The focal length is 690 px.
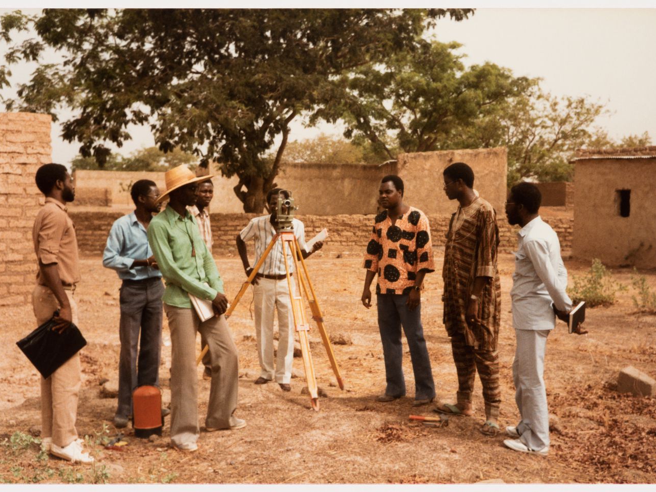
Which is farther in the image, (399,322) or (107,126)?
(107,126)

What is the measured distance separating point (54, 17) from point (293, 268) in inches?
365

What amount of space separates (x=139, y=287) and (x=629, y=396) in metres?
3.64

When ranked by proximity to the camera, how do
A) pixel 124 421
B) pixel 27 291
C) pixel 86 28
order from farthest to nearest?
pixel 86 28 → pixel 27 291 → pixel 124 421

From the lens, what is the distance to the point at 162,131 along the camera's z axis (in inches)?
482

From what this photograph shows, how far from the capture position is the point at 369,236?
1434 centimetres

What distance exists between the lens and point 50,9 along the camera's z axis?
1159 cm

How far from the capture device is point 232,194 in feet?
69.6

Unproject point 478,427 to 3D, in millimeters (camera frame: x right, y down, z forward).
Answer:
(891, 1080, 4090)

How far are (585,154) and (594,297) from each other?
620 centimetres

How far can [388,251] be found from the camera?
174 inches

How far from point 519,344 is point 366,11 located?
10994mm

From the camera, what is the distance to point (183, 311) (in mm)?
3744

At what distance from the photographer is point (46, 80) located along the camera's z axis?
41.0 feet

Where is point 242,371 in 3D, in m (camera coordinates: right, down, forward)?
(-0.68, 1.00, 5.49)

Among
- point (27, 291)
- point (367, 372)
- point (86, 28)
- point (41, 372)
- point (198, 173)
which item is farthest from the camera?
point (198, 173)

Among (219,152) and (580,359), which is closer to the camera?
(580,359)

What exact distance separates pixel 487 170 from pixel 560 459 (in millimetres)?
12174

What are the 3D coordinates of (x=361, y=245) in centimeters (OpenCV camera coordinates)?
(70, -1, 1444)

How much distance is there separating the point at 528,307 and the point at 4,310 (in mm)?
5798

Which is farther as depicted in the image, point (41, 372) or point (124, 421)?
point (124, 421)

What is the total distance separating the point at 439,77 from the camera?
68.2ft

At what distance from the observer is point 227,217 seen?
567 inches
